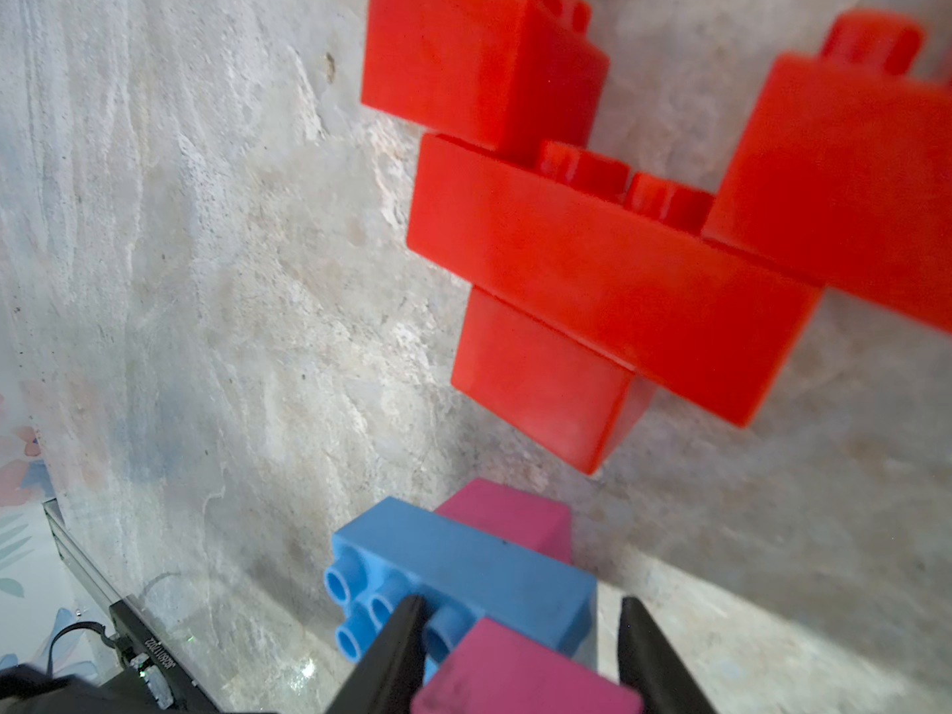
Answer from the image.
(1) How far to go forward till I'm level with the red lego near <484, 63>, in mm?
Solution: 15 mm
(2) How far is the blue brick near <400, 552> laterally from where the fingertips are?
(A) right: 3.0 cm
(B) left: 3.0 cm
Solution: B
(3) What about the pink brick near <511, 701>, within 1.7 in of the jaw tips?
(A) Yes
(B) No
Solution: A
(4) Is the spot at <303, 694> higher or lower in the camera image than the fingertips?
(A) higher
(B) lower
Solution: B
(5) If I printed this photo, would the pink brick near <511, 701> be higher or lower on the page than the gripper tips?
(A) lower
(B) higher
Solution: A
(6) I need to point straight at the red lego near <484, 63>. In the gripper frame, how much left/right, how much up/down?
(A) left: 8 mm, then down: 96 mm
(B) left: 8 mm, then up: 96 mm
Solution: B
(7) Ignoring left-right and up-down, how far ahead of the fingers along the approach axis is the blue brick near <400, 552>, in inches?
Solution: 0.4 in
